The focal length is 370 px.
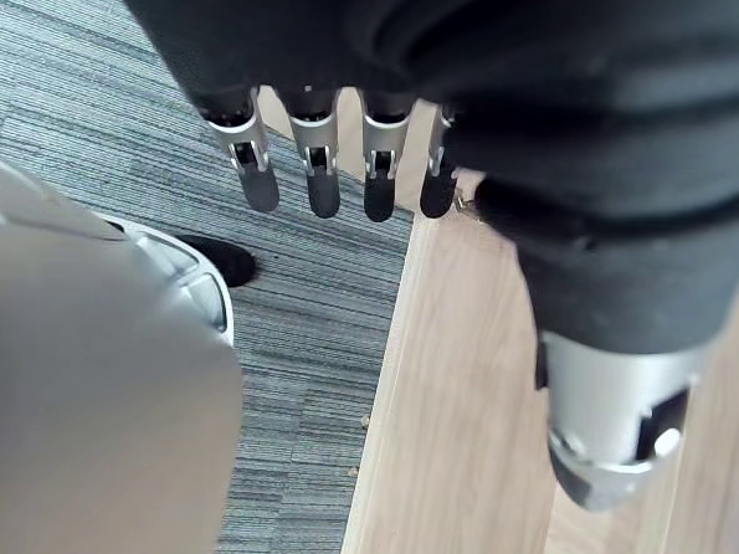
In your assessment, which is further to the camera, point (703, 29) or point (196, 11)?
point (196, 11)

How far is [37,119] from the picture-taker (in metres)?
0.492

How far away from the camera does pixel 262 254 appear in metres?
0.580

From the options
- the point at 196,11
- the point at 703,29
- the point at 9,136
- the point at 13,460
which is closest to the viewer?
the point at 703,29

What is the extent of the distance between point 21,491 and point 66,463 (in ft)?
0.059

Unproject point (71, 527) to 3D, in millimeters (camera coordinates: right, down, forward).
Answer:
(-104, 87, 130)

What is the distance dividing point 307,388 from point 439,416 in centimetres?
21.5

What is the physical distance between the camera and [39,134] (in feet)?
1.615

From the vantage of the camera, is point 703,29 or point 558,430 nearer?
point 703,29

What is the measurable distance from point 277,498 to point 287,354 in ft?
0.726

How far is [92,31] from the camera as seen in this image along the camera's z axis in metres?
0.513

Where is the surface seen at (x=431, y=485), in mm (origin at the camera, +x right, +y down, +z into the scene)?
(98, 328, 593)

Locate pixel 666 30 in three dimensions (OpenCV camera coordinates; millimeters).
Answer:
(25, -21, 31)

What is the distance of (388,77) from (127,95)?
24.13 inches

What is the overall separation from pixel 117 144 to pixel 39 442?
51.1cm

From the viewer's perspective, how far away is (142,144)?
1.739 ft

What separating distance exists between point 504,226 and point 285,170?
0.581 meters

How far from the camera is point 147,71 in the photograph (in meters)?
0.534

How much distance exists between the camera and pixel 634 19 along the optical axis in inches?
1.26

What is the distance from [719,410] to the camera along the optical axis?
22.6 centimetres

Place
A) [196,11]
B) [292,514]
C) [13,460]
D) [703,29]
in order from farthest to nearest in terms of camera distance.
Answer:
[292,514], [13,460], [196,11], [703,29]

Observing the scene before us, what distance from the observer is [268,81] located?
0.070 meters

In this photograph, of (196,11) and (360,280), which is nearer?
(196,11)
